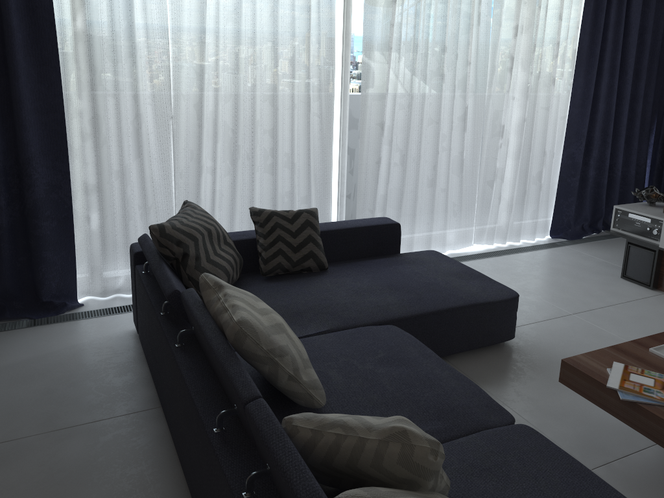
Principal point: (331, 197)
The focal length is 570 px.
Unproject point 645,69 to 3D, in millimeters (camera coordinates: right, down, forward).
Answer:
(2807, -1147, 5128)

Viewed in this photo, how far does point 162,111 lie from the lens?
349cm

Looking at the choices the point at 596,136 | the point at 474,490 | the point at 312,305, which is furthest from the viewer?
the point at 596,136

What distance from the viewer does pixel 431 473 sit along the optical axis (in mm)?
1320

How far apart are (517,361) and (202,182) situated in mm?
2152

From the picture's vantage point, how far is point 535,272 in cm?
428

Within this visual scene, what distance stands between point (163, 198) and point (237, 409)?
7.26ft

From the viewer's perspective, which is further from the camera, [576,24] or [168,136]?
[576,24]

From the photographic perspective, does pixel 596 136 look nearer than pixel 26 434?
No

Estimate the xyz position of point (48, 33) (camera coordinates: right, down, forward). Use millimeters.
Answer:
(-1526, -885, 3082)

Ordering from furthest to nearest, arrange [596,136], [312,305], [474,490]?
[596,136]
[312,305]
[474,490]

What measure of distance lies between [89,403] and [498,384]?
1870 mm

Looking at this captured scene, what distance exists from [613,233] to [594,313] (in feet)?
2.99

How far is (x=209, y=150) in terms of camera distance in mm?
3686

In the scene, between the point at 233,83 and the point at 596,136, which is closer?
the point at 233,83

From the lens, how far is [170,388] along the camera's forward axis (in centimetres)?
215

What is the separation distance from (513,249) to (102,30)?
3.50 metres

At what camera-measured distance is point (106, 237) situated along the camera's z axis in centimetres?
349

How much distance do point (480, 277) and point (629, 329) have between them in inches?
37.4

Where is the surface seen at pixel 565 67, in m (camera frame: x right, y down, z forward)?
(1.97, -1.10, 4.82)

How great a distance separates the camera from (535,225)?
499cm

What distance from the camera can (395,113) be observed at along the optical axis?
4.14 metres

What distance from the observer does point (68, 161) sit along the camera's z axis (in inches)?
129
